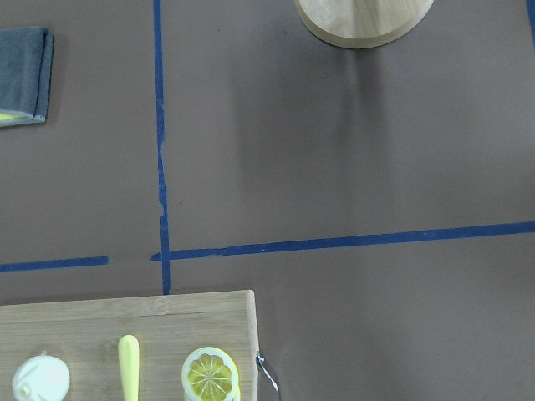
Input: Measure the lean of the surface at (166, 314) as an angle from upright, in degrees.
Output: 88
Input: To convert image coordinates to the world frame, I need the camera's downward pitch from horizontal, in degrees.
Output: 76
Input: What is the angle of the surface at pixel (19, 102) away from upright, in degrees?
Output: 87
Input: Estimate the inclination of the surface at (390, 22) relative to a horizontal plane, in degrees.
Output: 1
